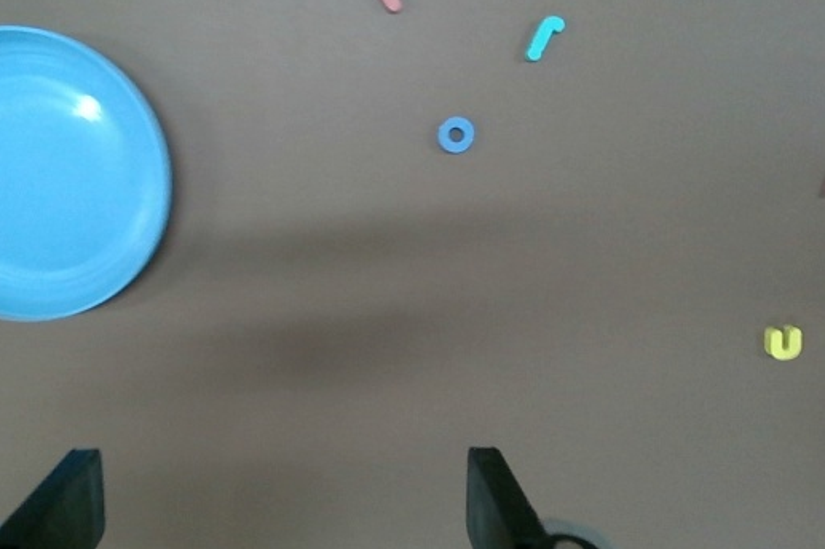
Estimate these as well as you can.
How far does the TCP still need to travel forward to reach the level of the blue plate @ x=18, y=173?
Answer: 27.3 cm
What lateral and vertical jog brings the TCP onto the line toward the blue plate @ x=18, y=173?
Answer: left 20.5 cm, then up 7.6 cm
